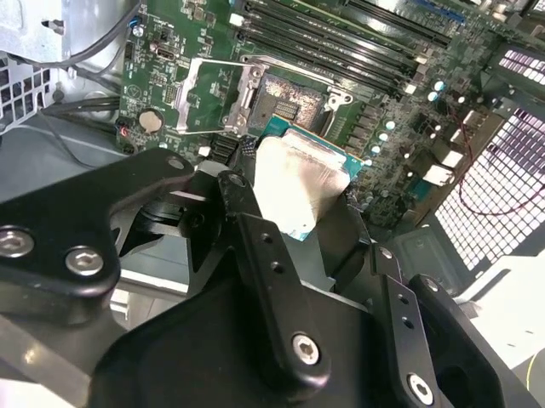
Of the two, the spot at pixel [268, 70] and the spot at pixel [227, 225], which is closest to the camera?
the spot at pixel [227, 225]
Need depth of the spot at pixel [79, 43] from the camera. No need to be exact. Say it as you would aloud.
twenty-nine centimetres
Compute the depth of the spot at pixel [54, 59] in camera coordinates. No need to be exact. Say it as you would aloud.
twenty centimetres
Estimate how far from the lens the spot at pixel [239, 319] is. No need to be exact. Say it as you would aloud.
seven centimetres
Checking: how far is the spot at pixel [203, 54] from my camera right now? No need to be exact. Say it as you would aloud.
twenty-eight centimetres
